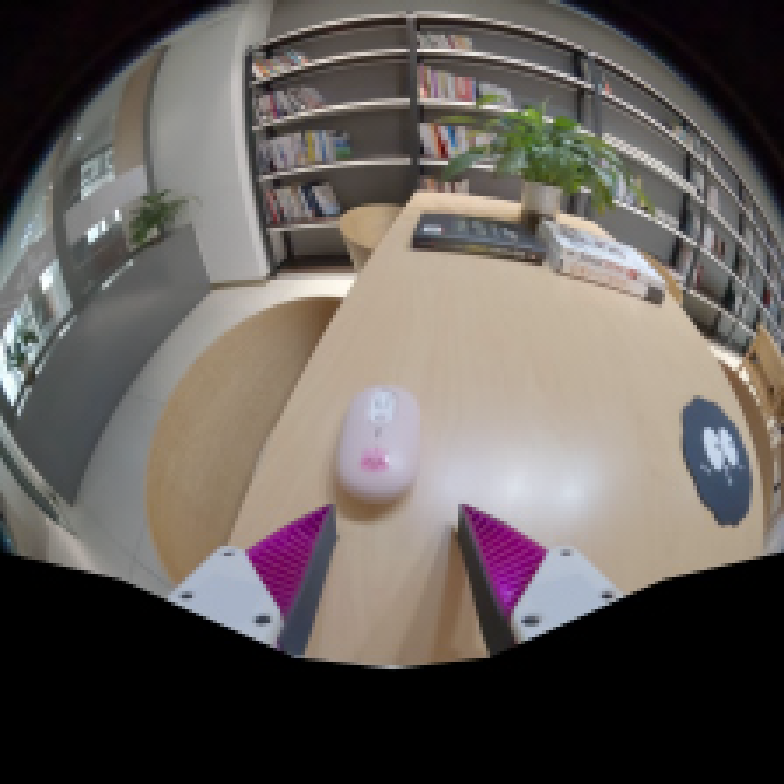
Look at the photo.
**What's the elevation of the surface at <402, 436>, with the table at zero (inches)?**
Its height is 1.2 inches.

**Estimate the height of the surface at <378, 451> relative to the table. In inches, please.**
Its height is 1.4 inches.

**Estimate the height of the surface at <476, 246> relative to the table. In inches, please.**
It's 0.7 inches up.

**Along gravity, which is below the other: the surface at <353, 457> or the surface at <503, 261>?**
It's the surface at <503, 261>.

